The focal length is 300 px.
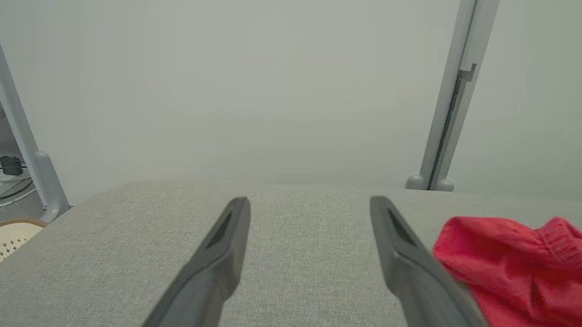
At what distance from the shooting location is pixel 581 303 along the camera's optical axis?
0.548 feet

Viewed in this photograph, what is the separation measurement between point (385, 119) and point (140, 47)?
0.554 m

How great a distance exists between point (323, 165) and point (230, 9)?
38.7cm

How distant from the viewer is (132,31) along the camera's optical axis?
0.674 m

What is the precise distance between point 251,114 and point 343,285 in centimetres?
53.5

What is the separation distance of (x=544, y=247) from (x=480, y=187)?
1.902 feet

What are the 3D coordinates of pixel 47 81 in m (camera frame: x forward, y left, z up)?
(0.750, 0.563, 0.190)

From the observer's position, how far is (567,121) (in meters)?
0.600

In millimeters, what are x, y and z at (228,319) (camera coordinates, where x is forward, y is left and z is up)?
(221, 46, -116)

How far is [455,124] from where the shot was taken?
2.131ft

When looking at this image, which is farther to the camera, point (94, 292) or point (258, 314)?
point (94, 292)

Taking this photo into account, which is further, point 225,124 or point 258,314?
point 225,124

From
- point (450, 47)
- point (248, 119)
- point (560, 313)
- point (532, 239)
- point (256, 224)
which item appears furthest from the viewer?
point (248, 119)

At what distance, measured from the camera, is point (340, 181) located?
75.9cm

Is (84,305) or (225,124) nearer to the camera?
(84,305)

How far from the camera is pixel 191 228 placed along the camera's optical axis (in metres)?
0.330

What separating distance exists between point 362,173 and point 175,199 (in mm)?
475

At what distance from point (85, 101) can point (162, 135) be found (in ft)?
0.620

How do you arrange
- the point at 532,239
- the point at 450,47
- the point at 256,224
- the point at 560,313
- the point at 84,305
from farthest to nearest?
the point at 450,47 → the point at 256,224 → the point at 84,305 → the point at 532,239 → the point at 560,313

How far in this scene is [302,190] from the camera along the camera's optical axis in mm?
412

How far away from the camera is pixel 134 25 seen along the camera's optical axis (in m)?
0.668

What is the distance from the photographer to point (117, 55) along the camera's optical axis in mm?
700

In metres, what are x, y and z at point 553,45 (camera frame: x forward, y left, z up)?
(0.549, -0.513, 0.234)
